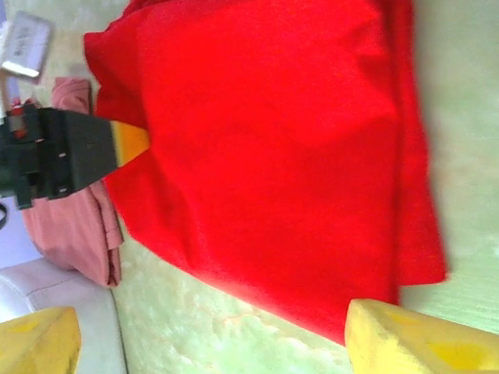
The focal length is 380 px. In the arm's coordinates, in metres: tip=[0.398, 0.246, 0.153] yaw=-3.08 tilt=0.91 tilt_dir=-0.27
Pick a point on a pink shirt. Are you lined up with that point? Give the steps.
Pink shirt: at (76, 231)
Where the gripper would land, going straight down: (427, 217)
Gap right in the image: about -0.397 m
Gap up in the image: about -0.098 m
Image right, in the arm's axes = (cos(yaw), sin(yaw)) = (cos(-3.08), sin(-3.08)) = (-0.998, -0.062)
Image up, in the arm's axes = (-sin(yaw), cos(yaw)) = (0.062, -0.998)
Move = gap right * image right + gap up * image up = -0.397 * (-0.998, -0.062) + (-0.098) * (0.062, -0.998) = (0.390, 0.122) m
New position = tip + move = (0.398, 0.246) + (0.390, 0.122) = (0.788, 0.368) m
Length of the move = sqrt(0.390^2 + 0.122^2) = 0.409 m
Lined up (within 0.02 m)? 0.409 >= 0.02, so no
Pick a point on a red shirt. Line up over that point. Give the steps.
Red shirt: at (281, 113)
Where the gripper would land, going straight down: (427, 217)
Gap right in the image: about -0.068 m
Gap up in the image: about 0.047 m
Image right, in the arm's axes = (cos(yaw), sin(yaw)) = (cos(-3.08), sin(-3.08)) = (-0.998, -0.062)
Image up, in the arm's axes = (-sin(yaw), cos(yaw)) = (0.062, -0.998)
Move = gap right * image right + gap up * image up = -0.068 * (-0.998, -0.062) + 0.047 * (0.062, -0.998) = (0.071, -0.043) m
New position = tip + move = (0.398, 0.246) + (0.071, -0.043) = (0.469, 0.203) m
Length of the move = sqrt(0.071^2 + (-0.043)^2) = 0.083 m
Already lined up (within 0.02 m)? 0.083 >= 0.02, so no
